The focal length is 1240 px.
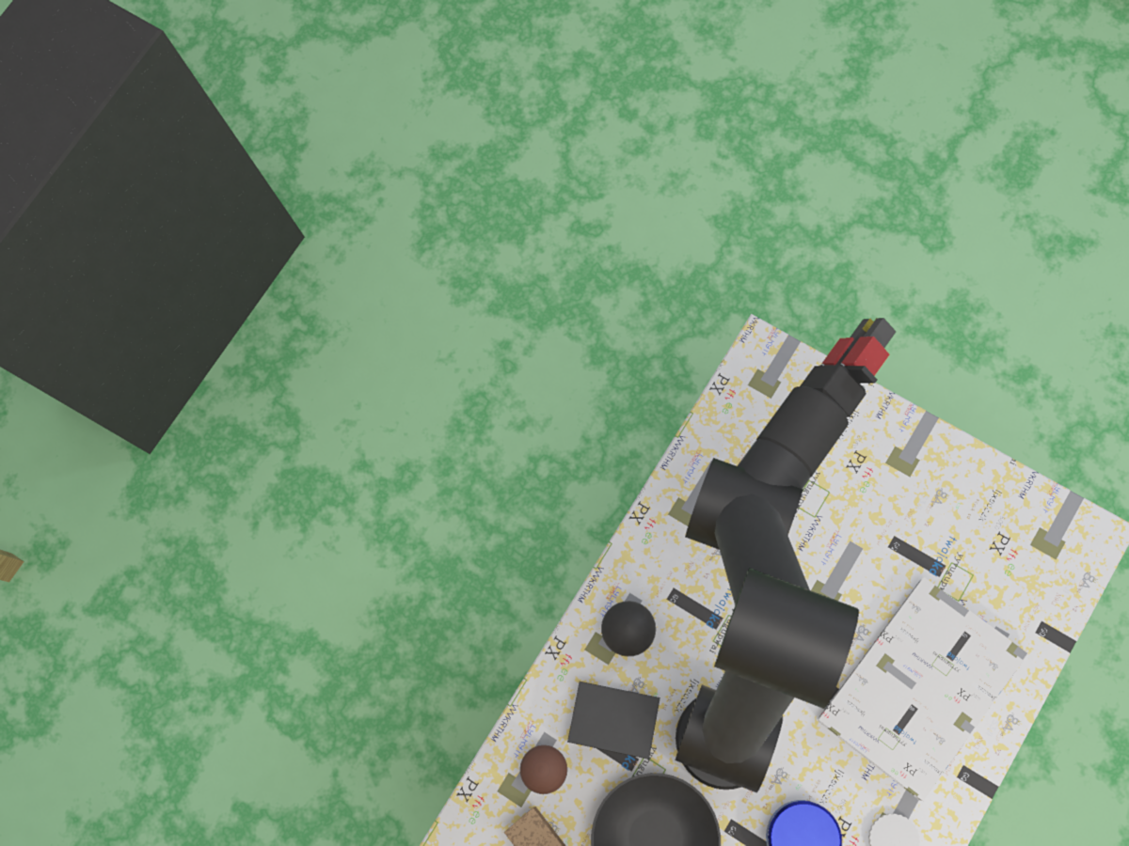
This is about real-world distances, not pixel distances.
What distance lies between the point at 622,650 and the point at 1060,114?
1534mm

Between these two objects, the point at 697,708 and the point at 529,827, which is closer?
the point at 697,708

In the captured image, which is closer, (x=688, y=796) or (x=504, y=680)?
(x=688, y=796)

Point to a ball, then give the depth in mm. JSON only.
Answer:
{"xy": [628, 628], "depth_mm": 1469}

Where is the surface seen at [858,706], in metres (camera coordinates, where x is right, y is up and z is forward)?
(0.347, -0.335, 1.470)

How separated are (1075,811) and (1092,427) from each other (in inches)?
26.22

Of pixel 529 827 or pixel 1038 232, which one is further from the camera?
pixel 1038 232

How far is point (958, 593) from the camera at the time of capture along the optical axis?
1517 millimetres

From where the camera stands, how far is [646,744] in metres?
1.470

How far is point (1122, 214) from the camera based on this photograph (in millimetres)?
2327

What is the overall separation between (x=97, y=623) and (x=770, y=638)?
64.83 inches

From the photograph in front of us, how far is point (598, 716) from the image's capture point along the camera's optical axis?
1.483 metres

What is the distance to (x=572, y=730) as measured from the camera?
4.858 feet

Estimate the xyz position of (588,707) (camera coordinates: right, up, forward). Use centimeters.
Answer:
(2.9, -34.0, 148.6)

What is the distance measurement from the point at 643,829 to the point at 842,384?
587 mm

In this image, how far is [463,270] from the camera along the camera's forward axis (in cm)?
239.7

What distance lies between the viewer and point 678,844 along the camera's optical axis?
4.798 ft

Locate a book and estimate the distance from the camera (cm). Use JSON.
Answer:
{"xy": [922, 688], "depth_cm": 147.0}

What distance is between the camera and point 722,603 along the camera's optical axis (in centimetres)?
153.5
